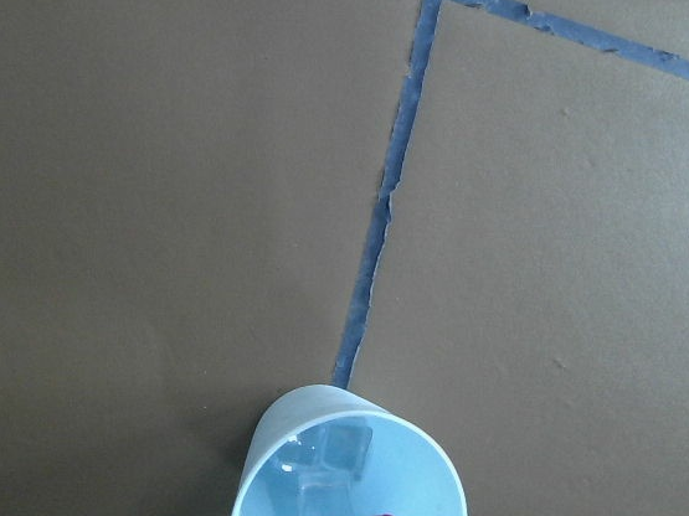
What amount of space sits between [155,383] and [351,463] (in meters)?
0.095

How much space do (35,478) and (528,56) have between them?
11.67 inches

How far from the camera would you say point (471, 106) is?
11.00 inches

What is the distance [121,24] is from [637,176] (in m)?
0.259

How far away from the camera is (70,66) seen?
24.3cm

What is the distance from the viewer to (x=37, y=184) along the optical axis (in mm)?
241

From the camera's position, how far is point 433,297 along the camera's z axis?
27.7 cm

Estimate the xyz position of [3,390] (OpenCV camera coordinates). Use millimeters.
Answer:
(-143, 55, 240)

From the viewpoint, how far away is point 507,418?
0.938 feet

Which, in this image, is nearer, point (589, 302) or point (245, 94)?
point (245, 94)

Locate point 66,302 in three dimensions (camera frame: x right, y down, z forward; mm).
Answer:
(-118, 19, 244)

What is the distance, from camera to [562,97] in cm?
28.9

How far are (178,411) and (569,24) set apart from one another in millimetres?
264

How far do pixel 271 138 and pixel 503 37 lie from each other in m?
0.125

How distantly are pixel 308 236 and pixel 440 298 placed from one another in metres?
0.070

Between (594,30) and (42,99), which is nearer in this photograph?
(42,99)

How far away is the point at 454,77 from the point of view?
0.277 m

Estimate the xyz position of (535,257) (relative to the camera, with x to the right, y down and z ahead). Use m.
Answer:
(0.095, 0.000, 0.288)

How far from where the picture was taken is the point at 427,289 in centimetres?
27.6

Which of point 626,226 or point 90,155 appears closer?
point 90,155

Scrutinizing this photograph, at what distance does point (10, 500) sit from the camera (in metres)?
0.241
